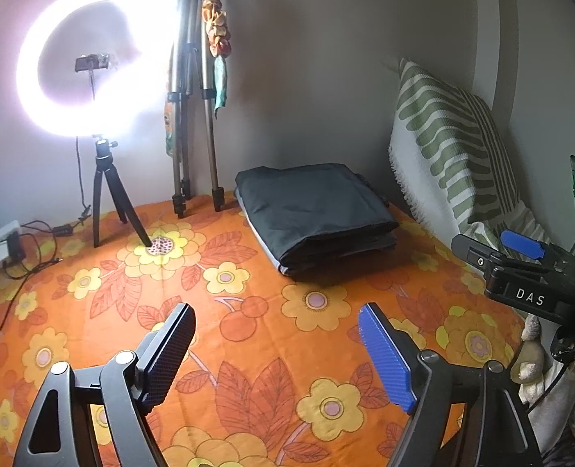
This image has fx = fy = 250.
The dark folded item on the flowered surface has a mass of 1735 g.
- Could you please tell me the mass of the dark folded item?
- 1735 g
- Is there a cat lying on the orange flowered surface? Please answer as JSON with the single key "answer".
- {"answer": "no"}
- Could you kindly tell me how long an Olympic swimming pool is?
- 50 metres
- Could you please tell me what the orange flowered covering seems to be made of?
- Woven fabric
- Could you check which is nearer to the camera, the orange flowered bedspread seen at (241, 335) or the folded silver tripod seen at (209, 123)?
- The orange flowered bedspread.
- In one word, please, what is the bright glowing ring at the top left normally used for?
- Lighting
